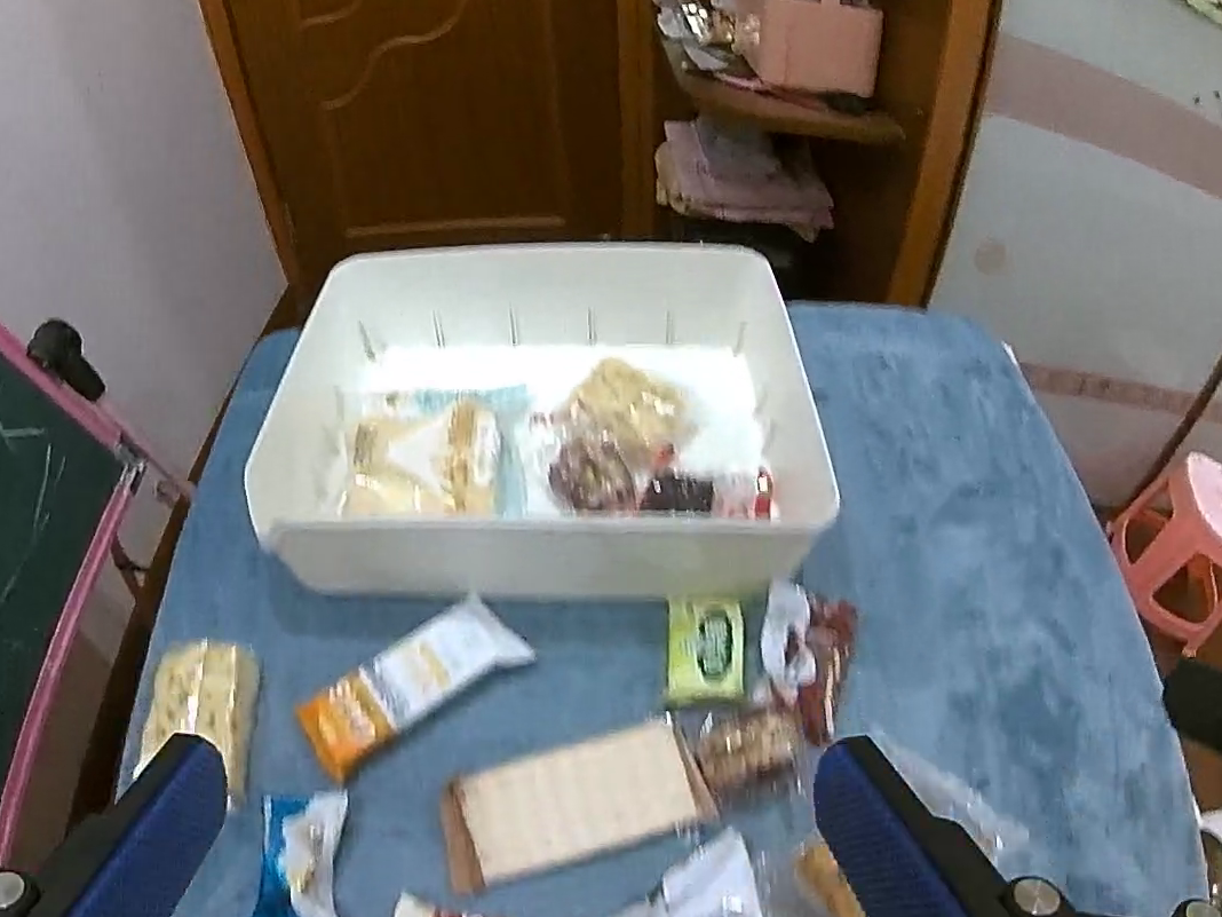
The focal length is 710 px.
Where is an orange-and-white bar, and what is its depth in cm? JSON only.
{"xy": [410, 684], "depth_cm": 36.6}
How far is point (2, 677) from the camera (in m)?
0.527
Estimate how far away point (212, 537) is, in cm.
46.4
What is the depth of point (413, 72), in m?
1.251
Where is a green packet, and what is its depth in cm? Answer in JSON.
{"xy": [707, 646], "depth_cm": 36.6}
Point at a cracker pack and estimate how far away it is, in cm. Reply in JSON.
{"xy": [576, 804], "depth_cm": 32.5}
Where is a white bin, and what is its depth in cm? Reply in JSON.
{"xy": [541, 546], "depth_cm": 35.5}
